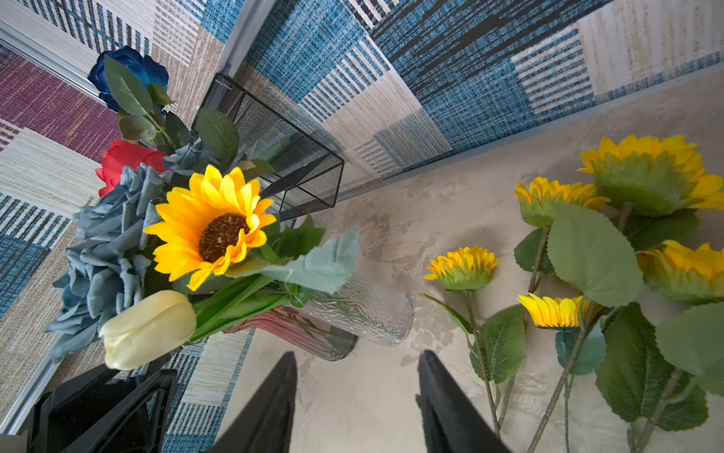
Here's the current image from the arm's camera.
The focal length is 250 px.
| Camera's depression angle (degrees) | 34 |
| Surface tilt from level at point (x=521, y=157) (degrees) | 0 |
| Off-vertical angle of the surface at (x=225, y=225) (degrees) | 51 |
